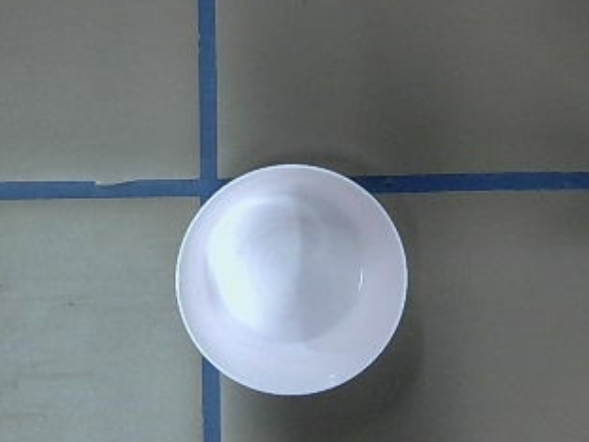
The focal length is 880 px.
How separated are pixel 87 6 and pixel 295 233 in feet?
0.55

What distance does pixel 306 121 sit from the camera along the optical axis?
487 millimetres

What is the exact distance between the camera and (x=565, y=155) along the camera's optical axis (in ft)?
1.62

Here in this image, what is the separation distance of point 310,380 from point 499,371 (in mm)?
113

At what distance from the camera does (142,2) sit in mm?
474

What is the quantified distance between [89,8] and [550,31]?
25.3cm

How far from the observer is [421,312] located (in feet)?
1.65

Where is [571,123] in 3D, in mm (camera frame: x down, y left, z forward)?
(-54, -153, 493)

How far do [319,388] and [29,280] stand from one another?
0.564 feet

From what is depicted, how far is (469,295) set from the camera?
50.3 centimetres

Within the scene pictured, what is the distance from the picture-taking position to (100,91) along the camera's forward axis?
48.0 cm

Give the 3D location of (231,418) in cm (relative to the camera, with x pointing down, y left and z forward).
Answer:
(11.2, 3.6, 50.7)

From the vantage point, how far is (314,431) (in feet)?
1.67

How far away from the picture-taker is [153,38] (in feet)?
1.57

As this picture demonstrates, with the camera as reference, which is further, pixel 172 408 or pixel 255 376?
pixel 172 408

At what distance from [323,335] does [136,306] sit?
106 millimetres

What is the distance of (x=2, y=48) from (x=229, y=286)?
0.18 meters

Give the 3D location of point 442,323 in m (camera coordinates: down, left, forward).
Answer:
(0.058, -0.083, 0.505)

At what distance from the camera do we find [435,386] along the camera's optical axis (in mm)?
509
